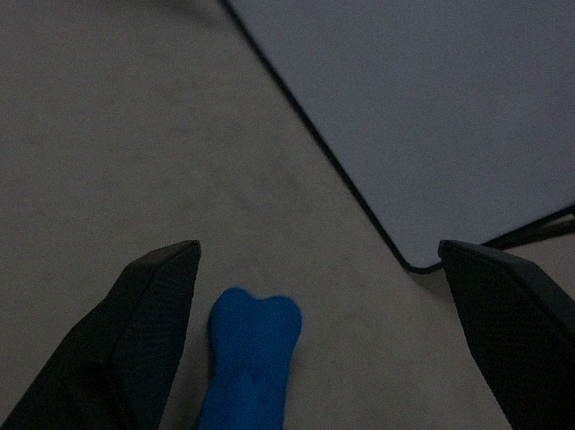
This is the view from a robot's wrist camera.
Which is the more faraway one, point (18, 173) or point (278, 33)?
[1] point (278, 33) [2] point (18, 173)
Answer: 1
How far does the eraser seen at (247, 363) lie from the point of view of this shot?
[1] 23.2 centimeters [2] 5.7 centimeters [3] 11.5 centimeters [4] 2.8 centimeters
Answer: 3
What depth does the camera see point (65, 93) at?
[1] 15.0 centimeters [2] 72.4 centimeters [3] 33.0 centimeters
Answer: 1
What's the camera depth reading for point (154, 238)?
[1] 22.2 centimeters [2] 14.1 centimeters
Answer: 2
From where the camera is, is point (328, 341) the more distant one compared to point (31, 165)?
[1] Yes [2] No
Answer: 1
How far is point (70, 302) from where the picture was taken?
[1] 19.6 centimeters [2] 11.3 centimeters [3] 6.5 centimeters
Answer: 2
